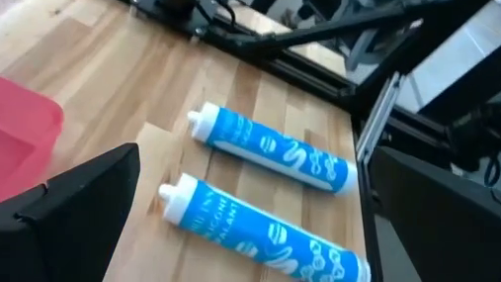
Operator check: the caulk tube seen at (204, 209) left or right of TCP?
Hmm, left.
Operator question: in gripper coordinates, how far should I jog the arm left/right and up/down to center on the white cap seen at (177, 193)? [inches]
Aligning the claw with the white cap seen at (177, 193) in the gripper frame takes 2.5 in left and 4.9 in down.
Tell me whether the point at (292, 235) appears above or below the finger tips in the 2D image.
The point at (292, 235) appears below the finger tips in the 2D image.
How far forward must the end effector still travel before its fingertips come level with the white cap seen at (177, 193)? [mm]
About 157 mm along the axis.
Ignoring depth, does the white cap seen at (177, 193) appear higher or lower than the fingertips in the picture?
In the picture, the white cap seen at (177, 193) appears lower than the fingertips.
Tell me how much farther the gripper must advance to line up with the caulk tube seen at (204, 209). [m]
The caulk tube seen at (204, 209) is 0.151 m ahead.
